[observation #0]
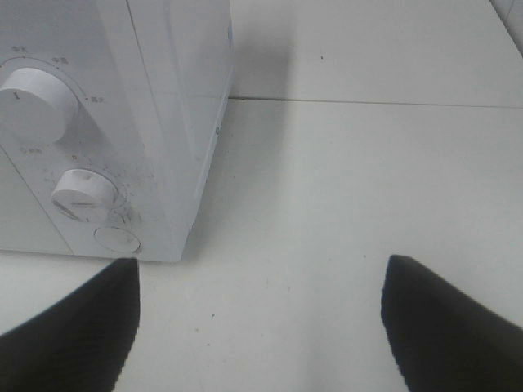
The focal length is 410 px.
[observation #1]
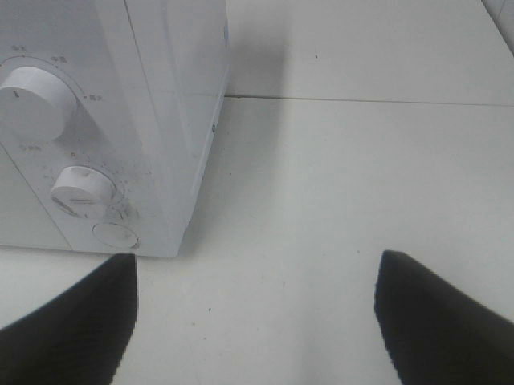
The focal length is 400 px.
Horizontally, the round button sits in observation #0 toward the left.
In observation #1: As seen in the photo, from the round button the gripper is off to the right.
